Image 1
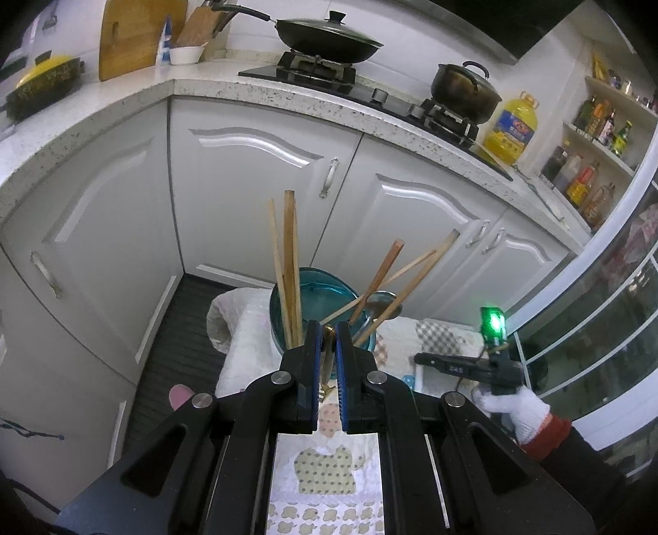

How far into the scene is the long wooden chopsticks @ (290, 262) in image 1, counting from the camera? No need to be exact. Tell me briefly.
10 inches or so.
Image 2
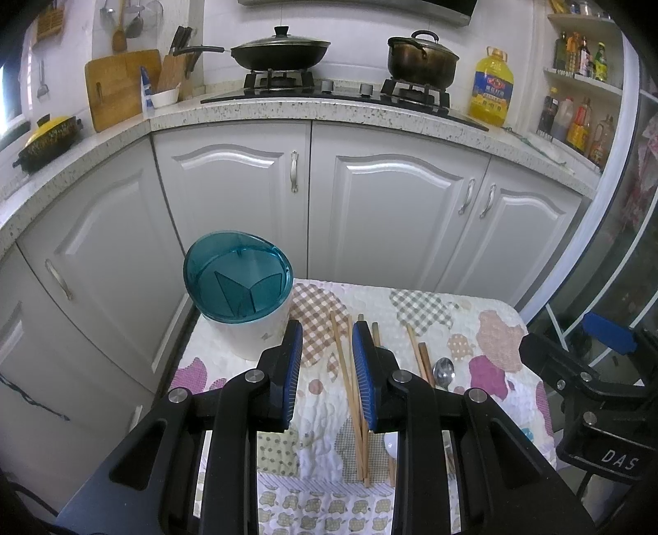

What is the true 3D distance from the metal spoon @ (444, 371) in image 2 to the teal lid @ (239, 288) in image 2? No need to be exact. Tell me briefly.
I'd say 12 inches.
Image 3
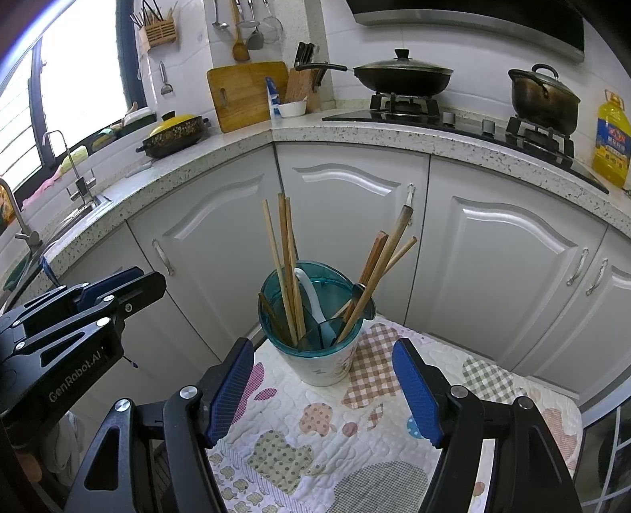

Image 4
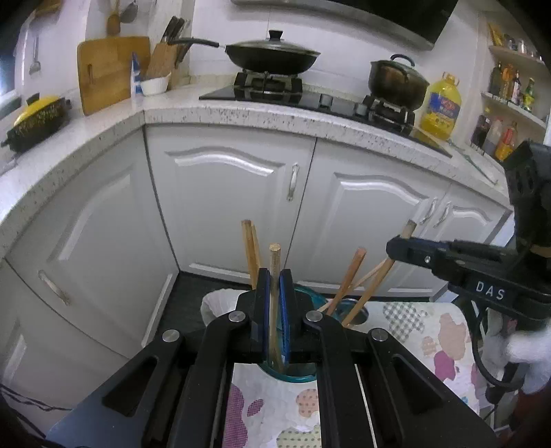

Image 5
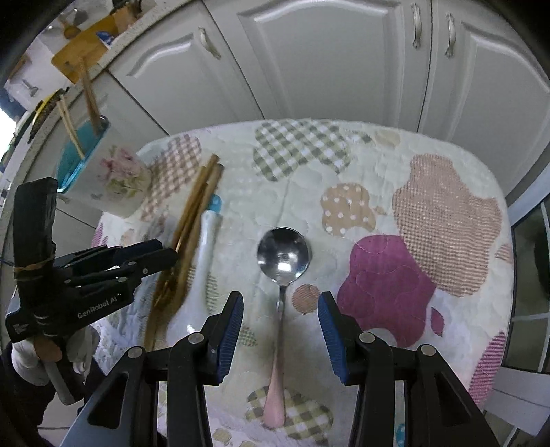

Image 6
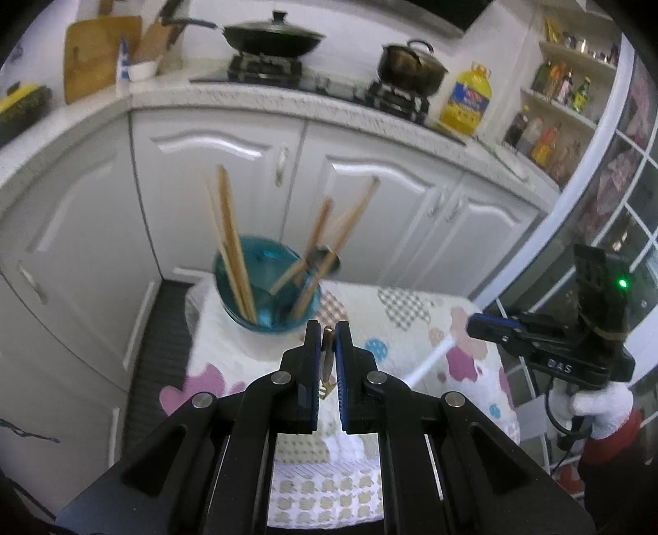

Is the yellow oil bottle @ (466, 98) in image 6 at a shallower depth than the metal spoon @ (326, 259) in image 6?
No.
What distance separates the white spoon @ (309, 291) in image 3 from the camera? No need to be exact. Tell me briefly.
Close to 12 inches.
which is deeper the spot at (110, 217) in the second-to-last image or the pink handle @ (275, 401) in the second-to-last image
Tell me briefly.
The spot at (110, 217) in the second-to-last image lies farther out.
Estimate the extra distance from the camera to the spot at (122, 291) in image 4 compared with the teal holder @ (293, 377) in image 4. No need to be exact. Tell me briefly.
It's 11 inches farther away.
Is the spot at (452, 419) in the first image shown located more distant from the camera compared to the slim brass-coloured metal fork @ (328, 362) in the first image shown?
No.
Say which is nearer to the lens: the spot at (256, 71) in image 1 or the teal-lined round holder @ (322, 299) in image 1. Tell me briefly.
The teal-lined round holder @ (322, 299) in image 1 is nearer.
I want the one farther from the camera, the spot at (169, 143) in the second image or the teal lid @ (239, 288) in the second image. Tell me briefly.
The spot at (169, 143) in the second image is further away.
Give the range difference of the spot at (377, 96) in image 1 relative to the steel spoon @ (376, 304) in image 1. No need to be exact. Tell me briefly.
It's 8 inches farther away.
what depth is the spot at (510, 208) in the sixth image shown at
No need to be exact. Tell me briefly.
Somewhere near 27 inches.
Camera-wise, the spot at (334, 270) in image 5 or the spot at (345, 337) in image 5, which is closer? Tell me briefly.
The spot at (345, 337) in image 5 is closer to the camera.
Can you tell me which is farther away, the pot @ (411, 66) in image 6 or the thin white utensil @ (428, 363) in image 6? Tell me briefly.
The pot is more distant.
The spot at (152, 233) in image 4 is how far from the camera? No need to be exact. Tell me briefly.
Close to 25 inches.
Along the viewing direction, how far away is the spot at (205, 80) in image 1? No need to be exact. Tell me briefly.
It's 14 inches away.
